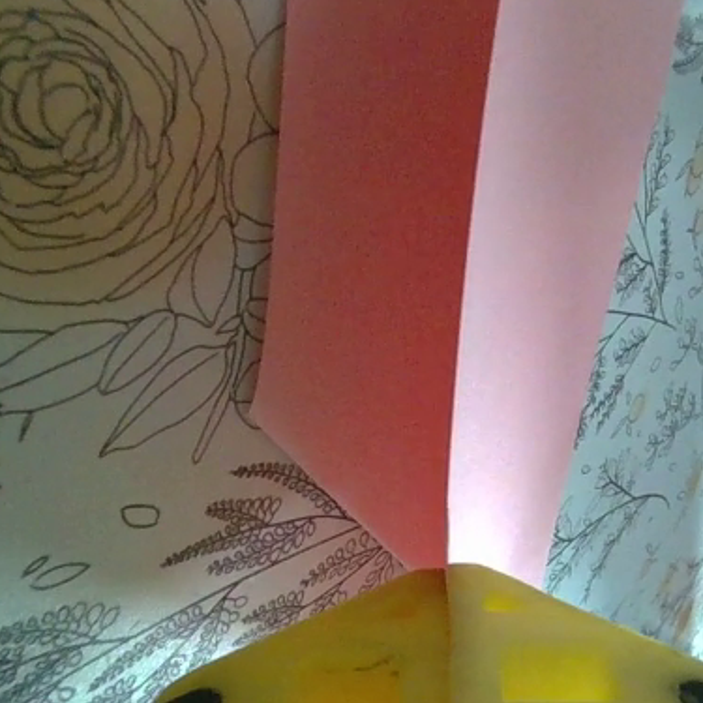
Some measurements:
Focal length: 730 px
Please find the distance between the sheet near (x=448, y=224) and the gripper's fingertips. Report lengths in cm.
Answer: about 4.9 cm
